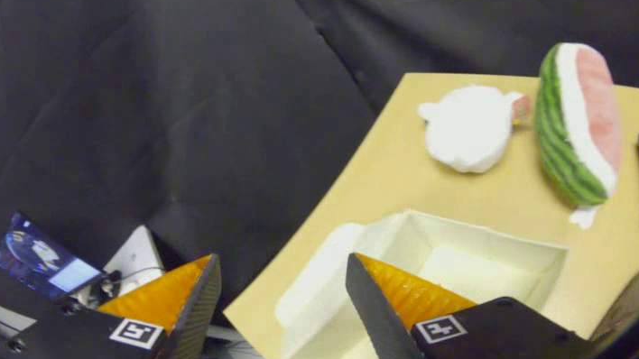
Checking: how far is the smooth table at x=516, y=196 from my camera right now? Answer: 38.8 centimeters
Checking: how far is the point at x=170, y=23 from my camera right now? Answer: 56.7 centimeters
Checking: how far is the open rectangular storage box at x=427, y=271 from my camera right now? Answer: 38.4 centimeters
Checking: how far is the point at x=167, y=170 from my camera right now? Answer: 78.1 centimeters
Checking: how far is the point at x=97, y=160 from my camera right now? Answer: 64.0 centimeters
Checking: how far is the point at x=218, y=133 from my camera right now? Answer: 78.5 centimeters
